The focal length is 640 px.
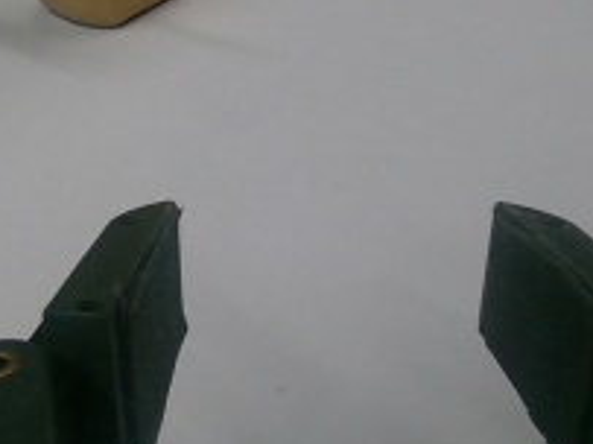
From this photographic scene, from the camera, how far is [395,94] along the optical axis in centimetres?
24.8

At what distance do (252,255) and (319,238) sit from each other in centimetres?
2.2

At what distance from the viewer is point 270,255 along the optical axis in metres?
0.194

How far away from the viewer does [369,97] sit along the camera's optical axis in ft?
0.817

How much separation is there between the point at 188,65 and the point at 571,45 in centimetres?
16.1

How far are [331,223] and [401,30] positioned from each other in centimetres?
12.4

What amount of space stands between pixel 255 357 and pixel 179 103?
13.0 cm

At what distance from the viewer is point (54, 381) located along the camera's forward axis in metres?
0.070

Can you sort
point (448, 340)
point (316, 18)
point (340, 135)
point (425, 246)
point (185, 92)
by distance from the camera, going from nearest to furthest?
point (448, 340)
point (425, 246)
point (340, 135)
point (185, 92)
point (316, 18)

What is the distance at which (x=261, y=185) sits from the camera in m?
0.218

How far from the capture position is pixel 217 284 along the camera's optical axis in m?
0.188

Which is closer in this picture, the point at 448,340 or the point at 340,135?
the point at 448,340

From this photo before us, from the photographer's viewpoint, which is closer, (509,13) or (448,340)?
(448,340)

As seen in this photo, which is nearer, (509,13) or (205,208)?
(205,208)

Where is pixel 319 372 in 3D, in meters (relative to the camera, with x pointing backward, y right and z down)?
(-0.163, 0.006, 0.039)

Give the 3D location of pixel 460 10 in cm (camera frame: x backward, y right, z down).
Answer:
(-29.0, 7.4, -9.6)

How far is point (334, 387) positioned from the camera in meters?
0.160

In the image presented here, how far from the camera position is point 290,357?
0.167 meters

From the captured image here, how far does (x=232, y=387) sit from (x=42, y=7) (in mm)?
269

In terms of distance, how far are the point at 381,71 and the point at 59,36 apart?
0.544 feet

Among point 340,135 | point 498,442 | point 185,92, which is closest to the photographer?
point 498,442

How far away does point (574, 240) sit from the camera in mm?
89

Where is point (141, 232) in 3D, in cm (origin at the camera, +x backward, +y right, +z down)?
(-9.2, -2.3, 0.2)
